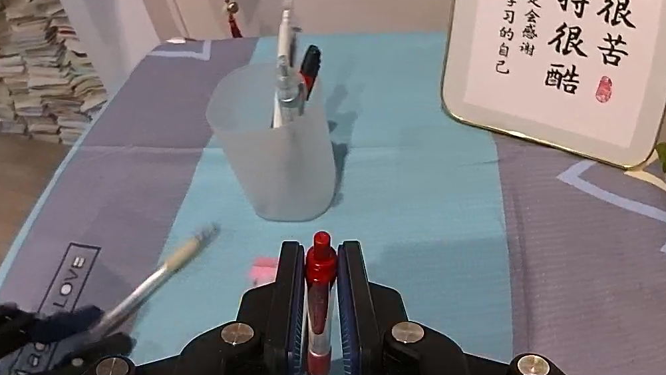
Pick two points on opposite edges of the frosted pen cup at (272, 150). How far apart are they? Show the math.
Actual size ~ 11.2 cm
Opposite edges: (257, 64), (285, 220)
Size in the image = sqrt((285 - 257)**2 + (220 - 64)**2) = 158 px
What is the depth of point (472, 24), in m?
0.30
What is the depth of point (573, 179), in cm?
27.3
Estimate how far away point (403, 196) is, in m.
0.29
